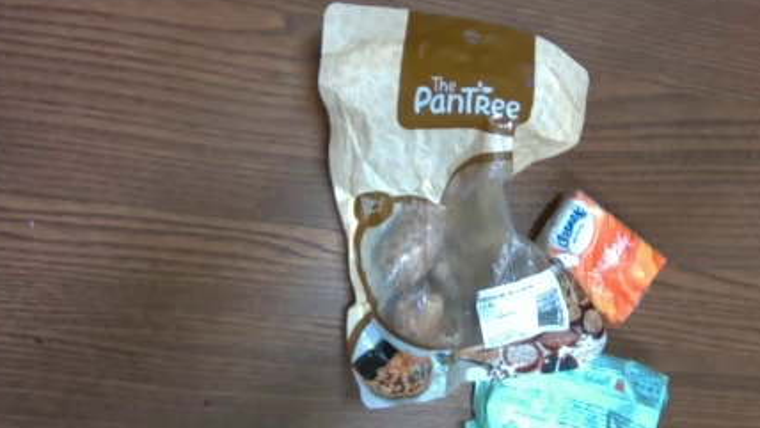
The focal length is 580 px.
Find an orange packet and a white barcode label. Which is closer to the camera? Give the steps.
Orange packet: at (615, 263), depth ≈ 35.1 cm
White barcode label: at (521, 308), depth ≈ 30.8 cm
Compare the depths: 30.8 < 35.1
Answer: white barcode label
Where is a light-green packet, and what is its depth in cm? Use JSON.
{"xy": [585, 412], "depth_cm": 34.4}
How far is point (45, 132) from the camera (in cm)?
30.1
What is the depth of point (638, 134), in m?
0.388
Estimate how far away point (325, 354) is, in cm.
33.6
